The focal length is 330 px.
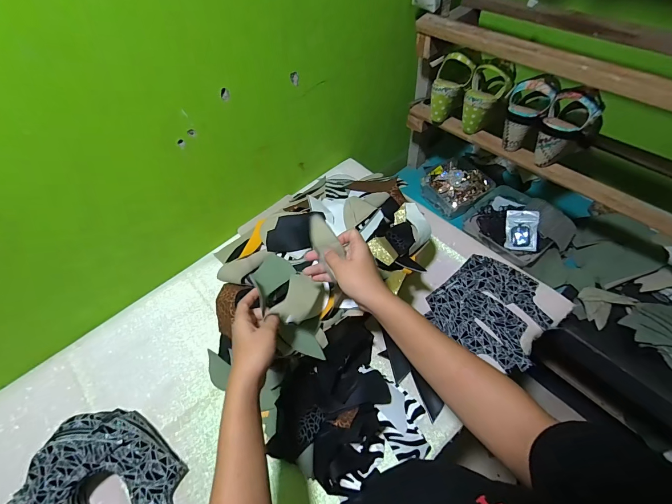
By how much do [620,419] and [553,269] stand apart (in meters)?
0.55

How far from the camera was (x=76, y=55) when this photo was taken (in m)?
0.42

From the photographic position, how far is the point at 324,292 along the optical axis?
544mm

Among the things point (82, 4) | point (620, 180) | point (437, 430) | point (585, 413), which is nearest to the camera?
point (82, 4)

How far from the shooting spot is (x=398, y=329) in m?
0.39

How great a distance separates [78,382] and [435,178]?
0.93m

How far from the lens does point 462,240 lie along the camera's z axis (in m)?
0.71

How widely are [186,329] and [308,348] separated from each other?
313 mm

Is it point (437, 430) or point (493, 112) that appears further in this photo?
point (493, 112)

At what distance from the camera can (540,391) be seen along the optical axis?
3.964 feet

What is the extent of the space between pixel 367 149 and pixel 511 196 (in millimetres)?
413

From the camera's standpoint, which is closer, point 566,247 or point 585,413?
point 566,247

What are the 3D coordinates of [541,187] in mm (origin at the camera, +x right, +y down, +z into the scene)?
(604, -190, 963)

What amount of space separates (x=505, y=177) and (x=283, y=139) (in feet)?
2.33

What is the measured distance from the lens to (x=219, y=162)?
65.5 cm

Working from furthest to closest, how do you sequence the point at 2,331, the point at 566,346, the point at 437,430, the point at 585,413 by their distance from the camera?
the point at 585,413
the point at 566,346
the point at 2,331
the point at 437,430

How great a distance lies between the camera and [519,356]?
57.9 cm

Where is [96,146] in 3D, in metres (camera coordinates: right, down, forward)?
(-0.367, -0.162, 0.504)

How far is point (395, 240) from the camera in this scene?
22.36 inches

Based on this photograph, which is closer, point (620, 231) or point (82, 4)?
point (82, 4)

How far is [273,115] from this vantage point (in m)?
0.66

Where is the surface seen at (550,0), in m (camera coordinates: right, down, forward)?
(0.483, -0.568, 0.740)

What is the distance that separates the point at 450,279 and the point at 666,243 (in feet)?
1.78
